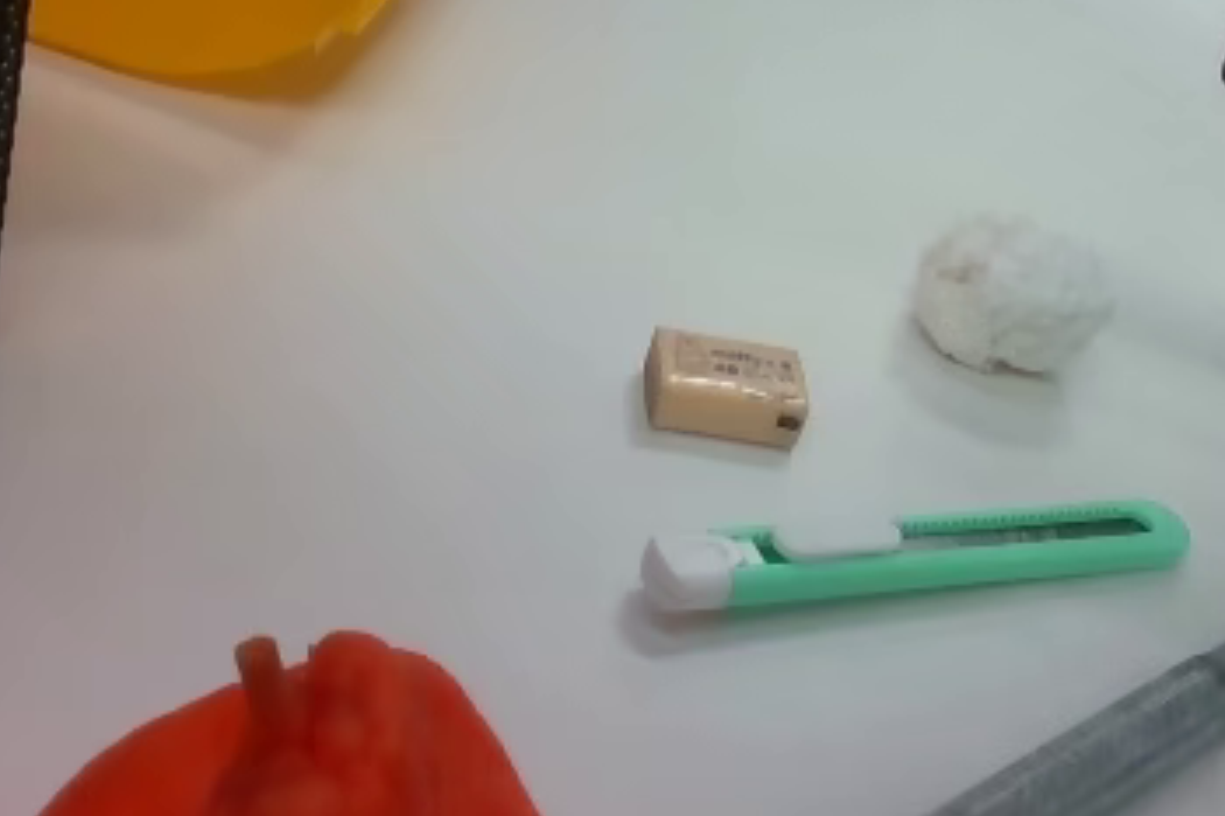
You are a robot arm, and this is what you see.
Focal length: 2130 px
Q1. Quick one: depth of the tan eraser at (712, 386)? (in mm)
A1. 437 mm

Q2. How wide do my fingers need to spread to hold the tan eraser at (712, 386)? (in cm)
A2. 2.1 cm

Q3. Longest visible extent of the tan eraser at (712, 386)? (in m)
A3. 0.033 m

